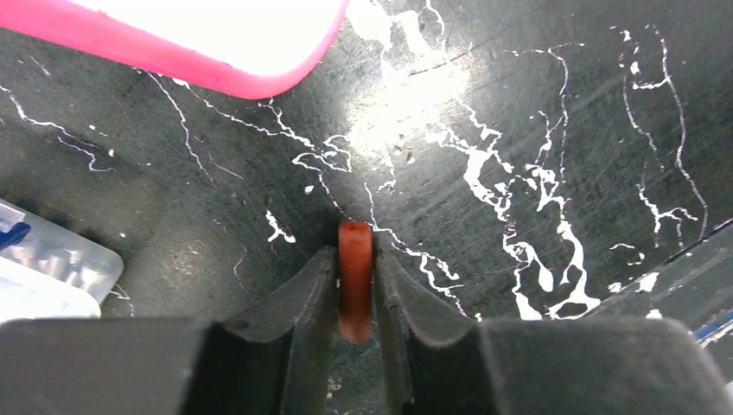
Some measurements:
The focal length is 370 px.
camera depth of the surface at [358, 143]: 13.6 centimetres
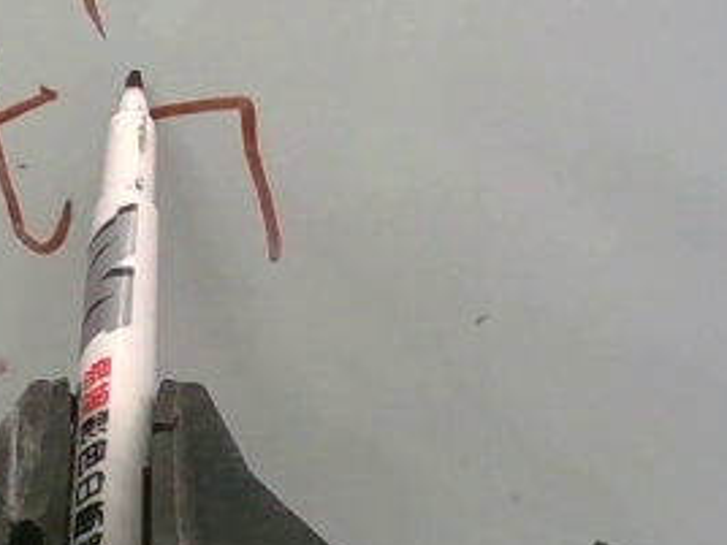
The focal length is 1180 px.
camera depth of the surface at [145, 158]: 17.7 centimetres
